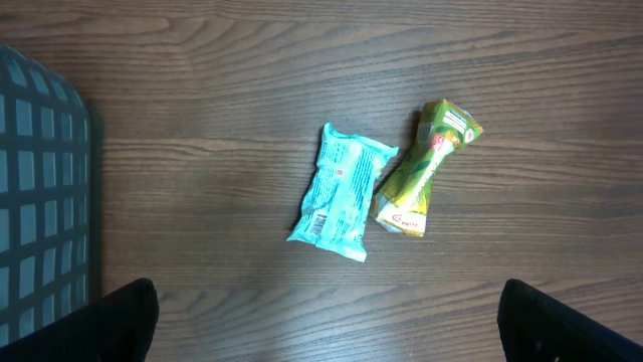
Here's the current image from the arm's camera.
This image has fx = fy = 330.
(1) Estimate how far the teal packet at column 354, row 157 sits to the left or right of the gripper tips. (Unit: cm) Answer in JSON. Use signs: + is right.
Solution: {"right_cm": 3.2}
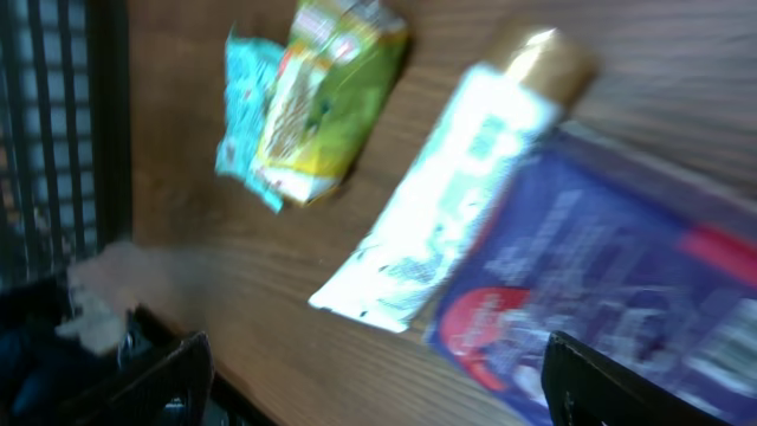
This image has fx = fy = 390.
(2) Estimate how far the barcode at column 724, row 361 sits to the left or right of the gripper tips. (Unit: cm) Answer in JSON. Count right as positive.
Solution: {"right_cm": 12.5}
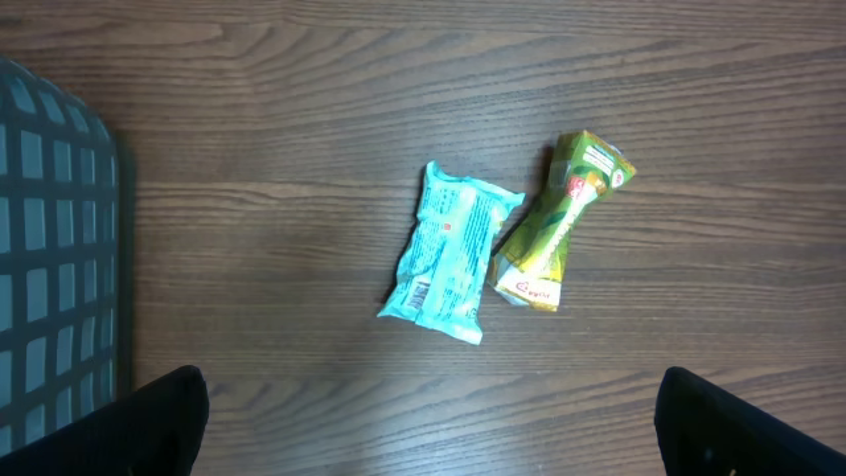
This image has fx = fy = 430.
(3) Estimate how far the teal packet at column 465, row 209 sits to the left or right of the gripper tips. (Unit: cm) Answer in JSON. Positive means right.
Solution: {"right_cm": 3.2}
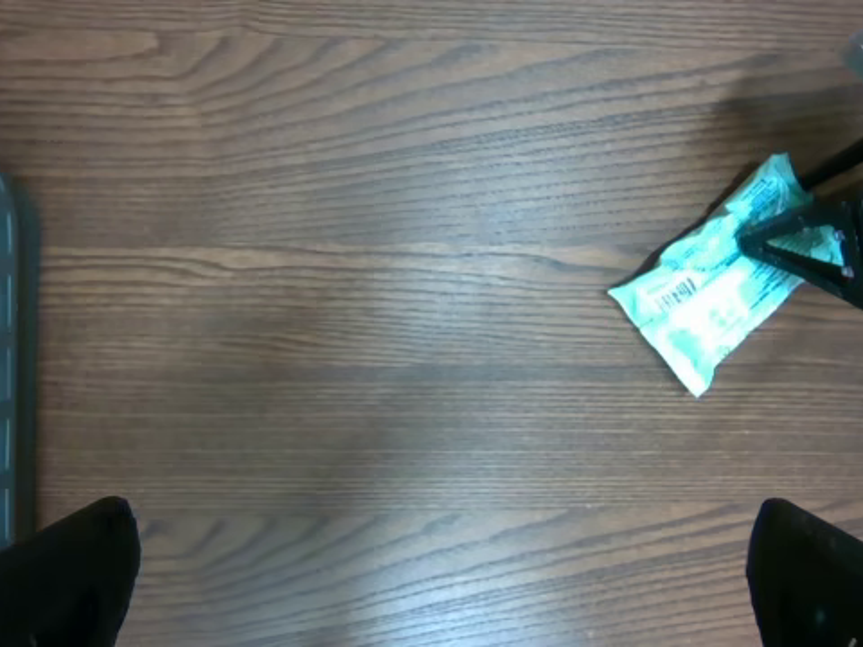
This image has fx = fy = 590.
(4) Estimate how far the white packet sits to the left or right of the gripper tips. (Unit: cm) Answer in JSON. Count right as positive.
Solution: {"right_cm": 15.9}
